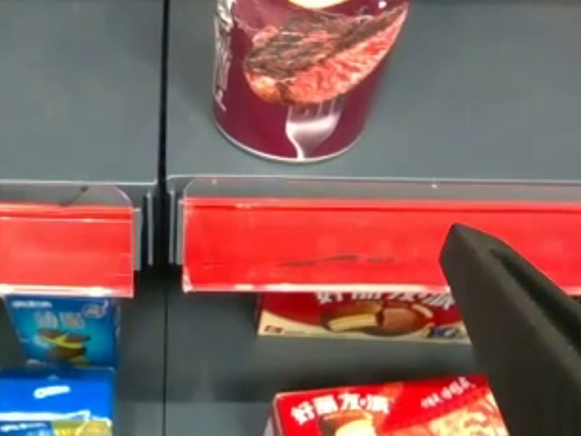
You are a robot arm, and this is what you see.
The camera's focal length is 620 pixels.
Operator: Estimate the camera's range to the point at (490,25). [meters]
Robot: 0.328 meters.
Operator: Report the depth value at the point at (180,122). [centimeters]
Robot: 25.8 centimeters.
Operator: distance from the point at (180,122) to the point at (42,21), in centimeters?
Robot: 10.1 centimeters.
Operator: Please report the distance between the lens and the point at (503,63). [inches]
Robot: 12.1 inches.
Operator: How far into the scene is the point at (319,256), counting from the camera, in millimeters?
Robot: 248 millimeters.
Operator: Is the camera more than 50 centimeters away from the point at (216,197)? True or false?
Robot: False.
